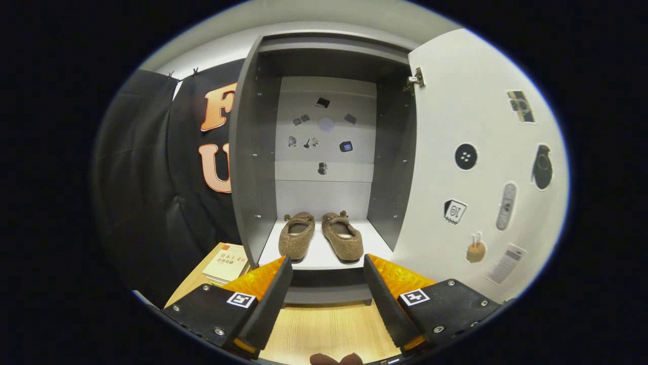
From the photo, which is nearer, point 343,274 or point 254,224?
point 254,224

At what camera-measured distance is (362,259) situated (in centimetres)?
36.2

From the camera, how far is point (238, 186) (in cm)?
26.5

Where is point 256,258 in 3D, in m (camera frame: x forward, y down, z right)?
(0.328, 0.185, -0.167)

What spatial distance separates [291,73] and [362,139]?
1.256 ft

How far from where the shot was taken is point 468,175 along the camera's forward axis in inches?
6.30

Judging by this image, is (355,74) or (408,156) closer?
(408,156)

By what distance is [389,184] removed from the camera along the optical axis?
0.46m

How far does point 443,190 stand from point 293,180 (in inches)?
18.17

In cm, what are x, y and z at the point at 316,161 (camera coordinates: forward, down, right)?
(55.7, -10.8, -4.0)

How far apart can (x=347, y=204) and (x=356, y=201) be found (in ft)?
0.12

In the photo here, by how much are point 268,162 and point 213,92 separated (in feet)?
2.42

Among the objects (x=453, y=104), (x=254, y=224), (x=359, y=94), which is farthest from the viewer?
(x=359, y=94)

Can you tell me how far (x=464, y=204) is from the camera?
6.60 inches

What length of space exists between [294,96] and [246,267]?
76.7 centimetres

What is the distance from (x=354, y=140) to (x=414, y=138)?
0.881 ft

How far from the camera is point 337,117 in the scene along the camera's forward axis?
1.738 ft

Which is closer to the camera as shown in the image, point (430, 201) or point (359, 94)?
point (430, 201)

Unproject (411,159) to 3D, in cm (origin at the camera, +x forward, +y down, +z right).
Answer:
(33.6, -7.5, 18.6)

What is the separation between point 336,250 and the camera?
36.8cm

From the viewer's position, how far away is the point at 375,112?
532 millimetres

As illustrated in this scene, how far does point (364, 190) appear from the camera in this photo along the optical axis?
59.9 cm

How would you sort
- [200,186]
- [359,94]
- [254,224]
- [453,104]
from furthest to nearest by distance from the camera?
[200,186] → [359,94] → [254,224] → [453,104]
